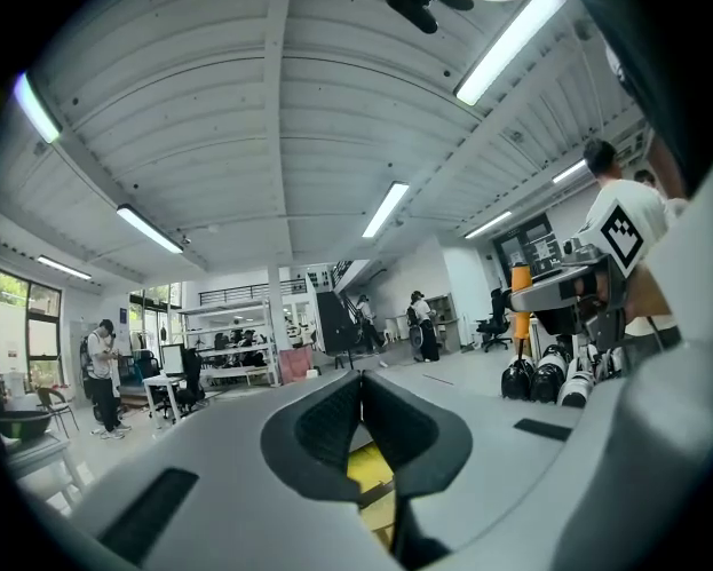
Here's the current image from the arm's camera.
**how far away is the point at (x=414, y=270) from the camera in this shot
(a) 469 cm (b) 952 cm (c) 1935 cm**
a

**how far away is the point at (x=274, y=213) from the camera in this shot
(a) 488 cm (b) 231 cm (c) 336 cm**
b

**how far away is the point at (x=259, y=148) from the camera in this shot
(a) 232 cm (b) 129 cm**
b

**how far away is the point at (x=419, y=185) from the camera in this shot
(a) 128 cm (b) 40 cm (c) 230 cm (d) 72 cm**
c

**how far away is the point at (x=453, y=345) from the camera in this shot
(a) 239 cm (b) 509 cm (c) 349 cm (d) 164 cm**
c

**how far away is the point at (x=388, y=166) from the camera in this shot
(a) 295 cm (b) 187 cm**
b

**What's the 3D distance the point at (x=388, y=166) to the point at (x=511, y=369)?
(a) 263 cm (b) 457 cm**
a

